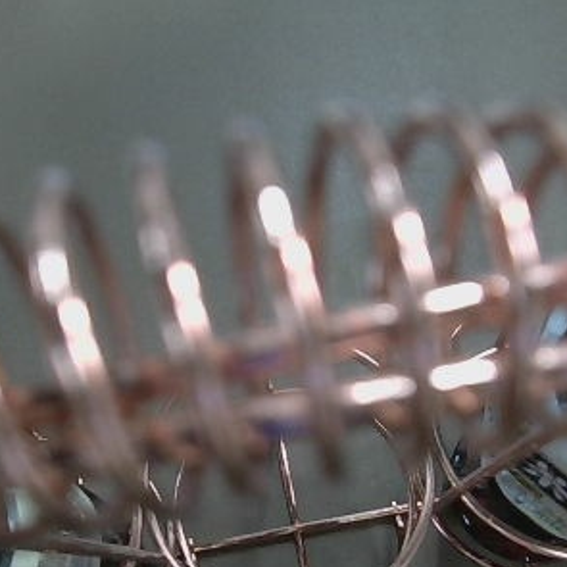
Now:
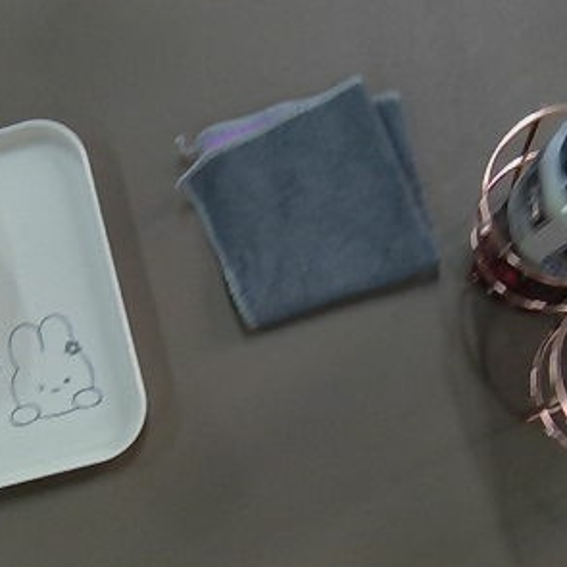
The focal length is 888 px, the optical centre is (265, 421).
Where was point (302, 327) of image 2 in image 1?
out of view
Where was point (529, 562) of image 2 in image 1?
out of view
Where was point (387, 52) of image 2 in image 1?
out of view
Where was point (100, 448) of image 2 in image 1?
out of view
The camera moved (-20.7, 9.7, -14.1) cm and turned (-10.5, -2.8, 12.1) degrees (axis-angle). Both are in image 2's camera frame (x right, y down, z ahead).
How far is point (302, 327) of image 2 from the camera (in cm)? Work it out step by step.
Match in image 1: out of view, so can't triangulate
Depth ~ 53.5 cm
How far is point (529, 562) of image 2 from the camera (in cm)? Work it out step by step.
Match in image 1: out of view, so can't triangulate
Depth ~ 50.8 cm
